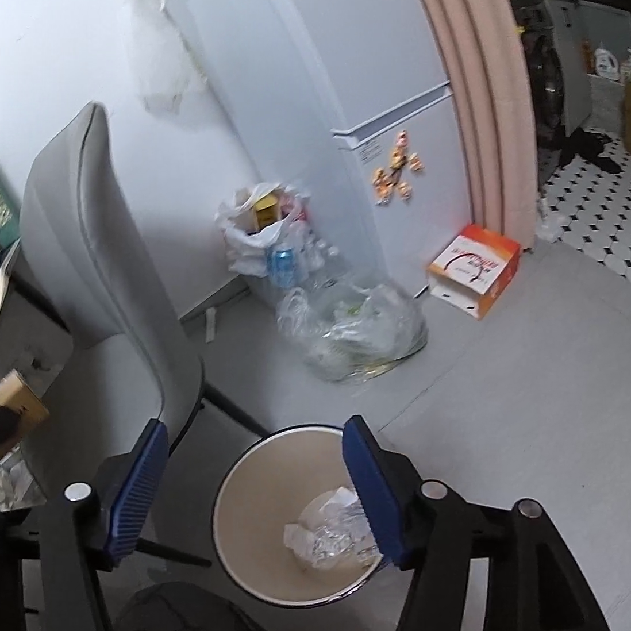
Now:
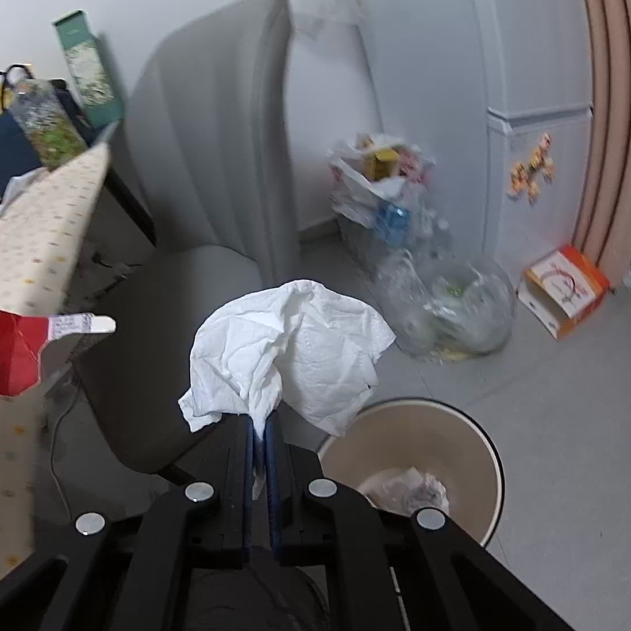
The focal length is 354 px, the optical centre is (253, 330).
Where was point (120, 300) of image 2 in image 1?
[55, 398]
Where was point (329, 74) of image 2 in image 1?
[197, 142]
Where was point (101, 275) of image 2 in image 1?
[44, 378]
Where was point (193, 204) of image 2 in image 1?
[91, 302]
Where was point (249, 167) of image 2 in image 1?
[95, 271]
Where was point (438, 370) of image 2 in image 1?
[364, 388]
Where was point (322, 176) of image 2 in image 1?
[215, 239]
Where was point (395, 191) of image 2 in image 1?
[273, 236]
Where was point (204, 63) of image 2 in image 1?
[64, 178]
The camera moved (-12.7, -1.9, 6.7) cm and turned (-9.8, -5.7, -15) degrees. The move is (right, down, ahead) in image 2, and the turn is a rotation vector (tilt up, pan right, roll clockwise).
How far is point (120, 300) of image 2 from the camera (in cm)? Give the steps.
In image 1: (55, 398)
Lens distortion: too large to triangulate
Depth ~ 71.2 cm
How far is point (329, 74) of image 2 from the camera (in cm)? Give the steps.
In image 1: (197, 142)
Lens distortion: too large to triangulate
Depth ~ 83.5 cm
